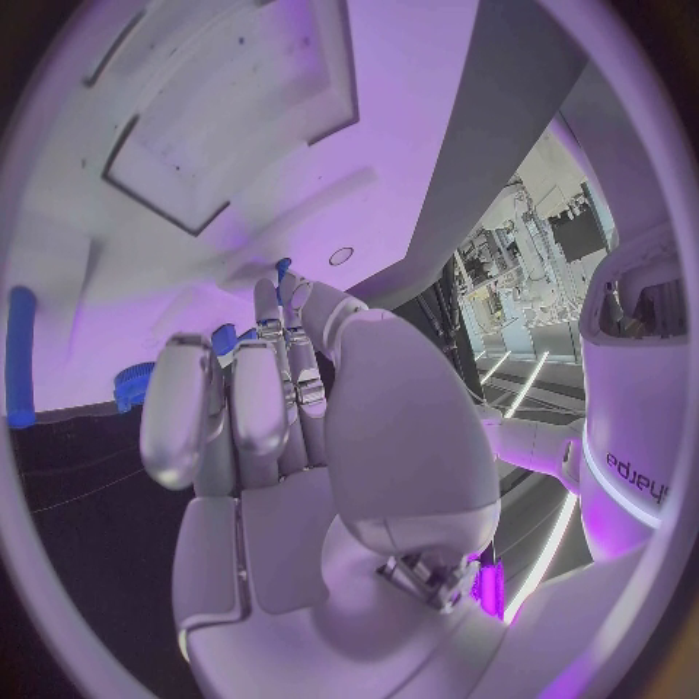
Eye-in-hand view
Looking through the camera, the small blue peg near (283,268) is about 12.2 cm away.
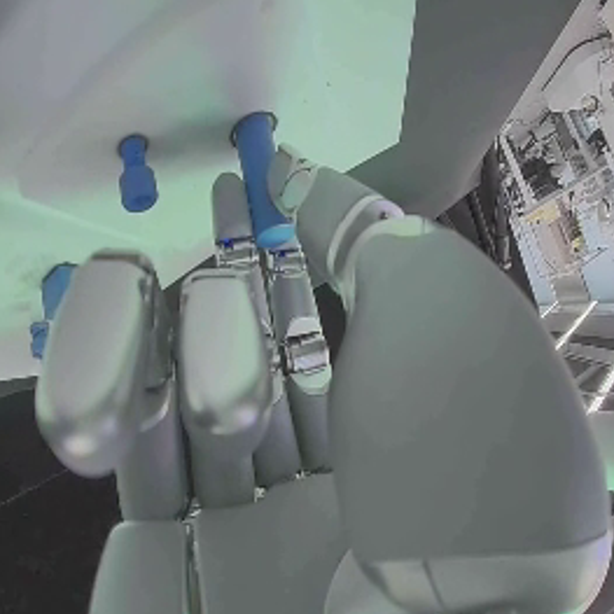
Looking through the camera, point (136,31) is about 7.0 cm away.
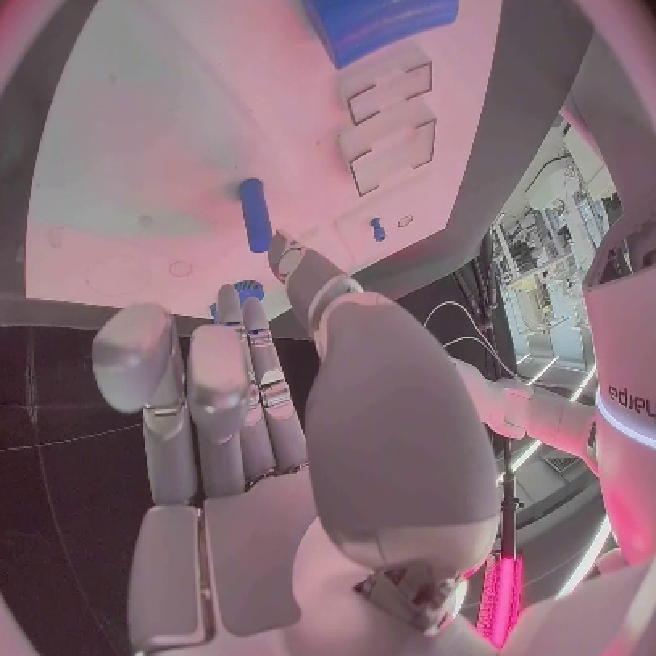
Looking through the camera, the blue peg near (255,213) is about 12.2 cm away.
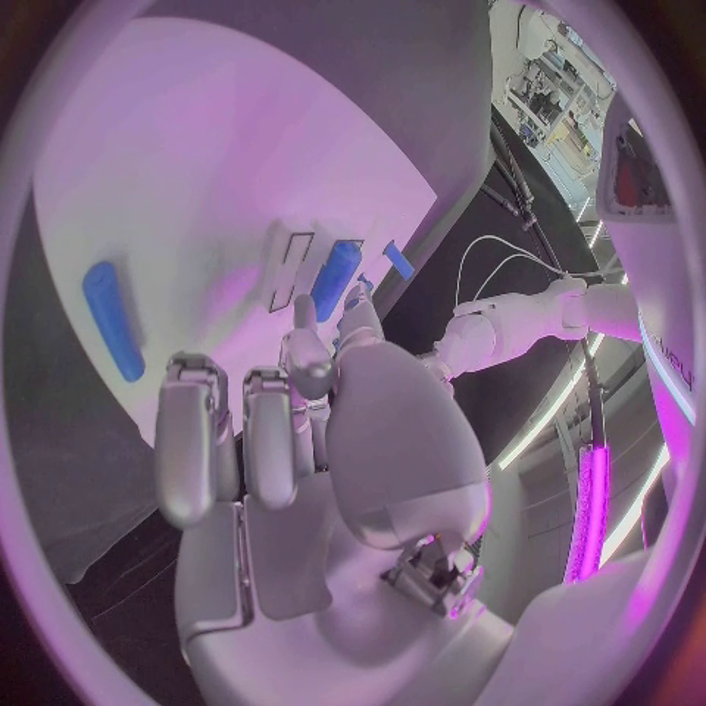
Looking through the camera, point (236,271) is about 10.2 cm away.
